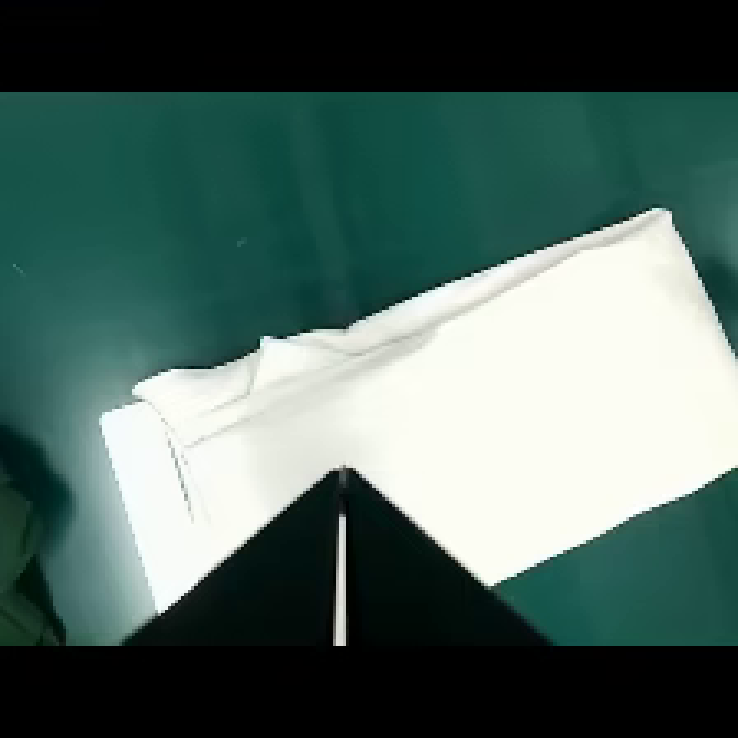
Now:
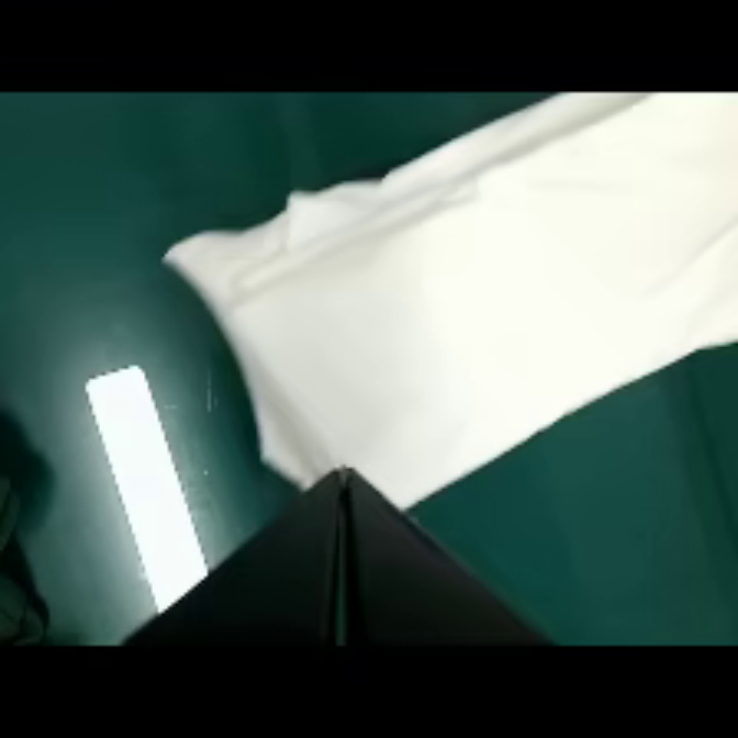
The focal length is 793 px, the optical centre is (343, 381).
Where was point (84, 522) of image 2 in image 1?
[99, 544]
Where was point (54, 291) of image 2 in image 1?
[73, 325]
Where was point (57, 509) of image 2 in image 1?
[74, 531]
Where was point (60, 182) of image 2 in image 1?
[80, 223]
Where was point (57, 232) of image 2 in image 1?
[77, 269]
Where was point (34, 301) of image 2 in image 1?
[54, 334]
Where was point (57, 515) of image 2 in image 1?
[74, 538]
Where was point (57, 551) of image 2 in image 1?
[74, 572]
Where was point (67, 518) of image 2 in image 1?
[83, 541]
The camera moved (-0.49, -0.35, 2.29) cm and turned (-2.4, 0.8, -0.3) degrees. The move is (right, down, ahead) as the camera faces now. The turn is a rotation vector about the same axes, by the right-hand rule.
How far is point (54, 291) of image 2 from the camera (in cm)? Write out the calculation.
Match in image 1: (73, 325)
Lens distortion: small
With the camera's turn undone = (73, 325) rotated by (2.4, -0.8, 0.3) degrees = (60, 290)
Parallax in x = 60 − 54 = 6 px, too small to triangulate
Depth ≈ 44.9 cm
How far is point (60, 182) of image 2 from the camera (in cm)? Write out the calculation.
Match in image 1: (80, 223)
Lens distortion: small
With the camera's turn undone = (80, 223) rotated by (2.4, -0.8, 0.3) degrees = (66, 186)
Parallax in x = 66 − 60 = 6 px, too small to triangulate
Depth ≈ 44.9 cm
